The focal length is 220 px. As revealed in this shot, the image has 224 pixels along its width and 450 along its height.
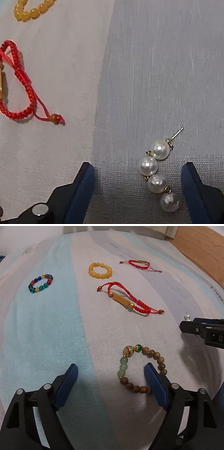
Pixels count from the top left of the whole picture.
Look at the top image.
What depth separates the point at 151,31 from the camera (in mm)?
165

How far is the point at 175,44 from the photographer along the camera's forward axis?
6.15 inches

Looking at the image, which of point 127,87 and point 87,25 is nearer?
point 127,87

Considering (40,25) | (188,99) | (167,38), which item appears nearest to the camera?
(188,99)

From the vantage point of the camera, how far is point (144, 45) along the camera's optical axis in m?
0.160

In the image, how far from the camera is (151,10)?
0.175m

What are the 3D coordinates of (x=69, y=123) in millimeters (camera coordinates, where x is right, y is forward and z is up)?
(-29, 145, -8)

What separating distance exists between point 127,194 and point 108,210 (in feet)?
0.050

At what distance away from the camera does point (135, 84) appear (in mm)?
148

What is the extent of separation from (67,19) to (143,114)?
11.8 centimetres

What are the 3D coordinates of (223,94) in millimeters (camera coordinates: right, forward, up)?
(75, 134, 12)

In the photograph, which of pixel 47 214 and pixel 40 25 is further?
pixel 40 25

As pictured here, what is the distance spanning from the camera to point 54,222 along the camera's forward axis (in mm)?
75

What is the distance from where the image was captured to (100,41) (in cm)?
16.9

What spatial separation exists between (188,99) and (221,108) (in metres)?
0.024

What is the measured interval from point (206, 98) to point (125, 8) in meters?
0.109

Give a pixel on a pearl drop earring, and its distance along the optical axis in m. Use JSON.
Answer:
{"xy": [156, 184], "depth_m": 0.119}

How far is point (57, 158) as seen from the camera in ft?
0.450
